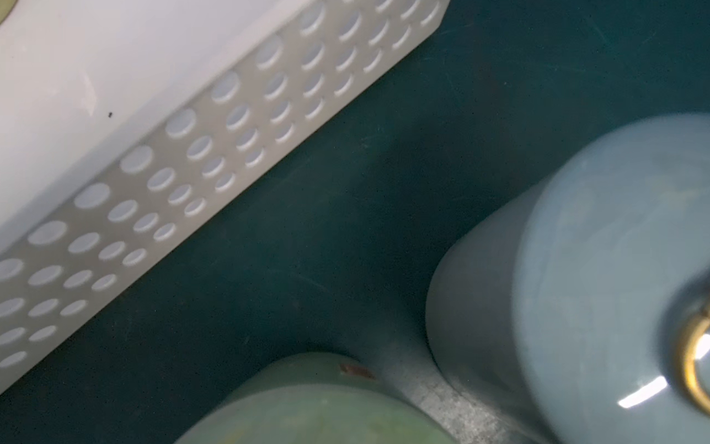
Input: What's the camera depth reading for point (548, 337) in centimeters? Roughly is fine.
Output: 8 cm.
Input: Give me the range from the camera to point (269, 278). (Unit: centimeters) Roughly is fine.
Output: 16 cm.
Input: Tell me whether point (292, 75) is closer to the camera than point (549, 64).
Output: Yes.
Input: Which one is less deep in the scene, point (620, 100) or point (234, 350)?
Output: Point (234, 350).
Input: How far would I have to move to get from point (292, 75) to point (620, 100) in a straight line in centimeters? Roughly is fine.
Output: 15 cm.
